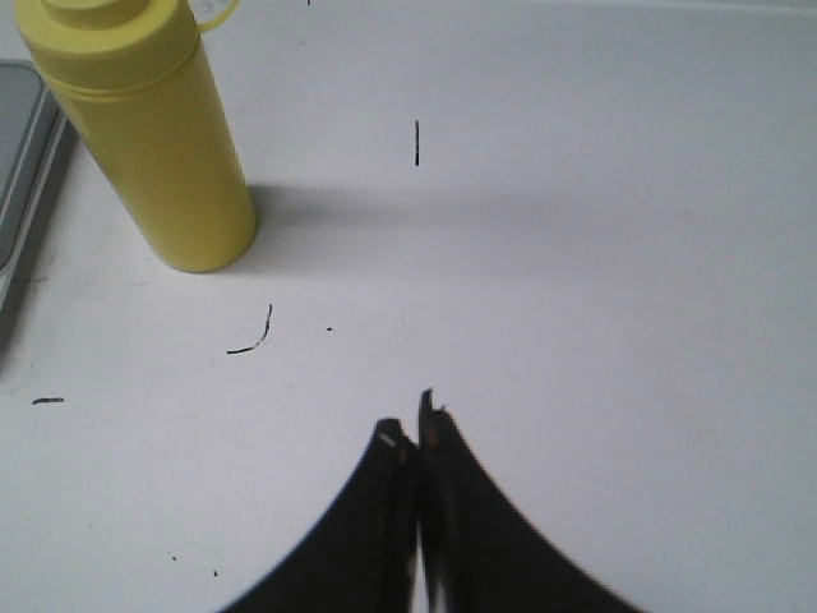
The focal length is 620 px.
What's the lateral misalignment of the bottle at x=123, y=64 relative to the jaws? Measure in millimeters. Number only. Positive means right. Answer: -105
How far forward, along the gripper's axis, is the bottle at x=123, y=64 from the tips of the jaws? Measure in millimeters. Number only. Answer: 148
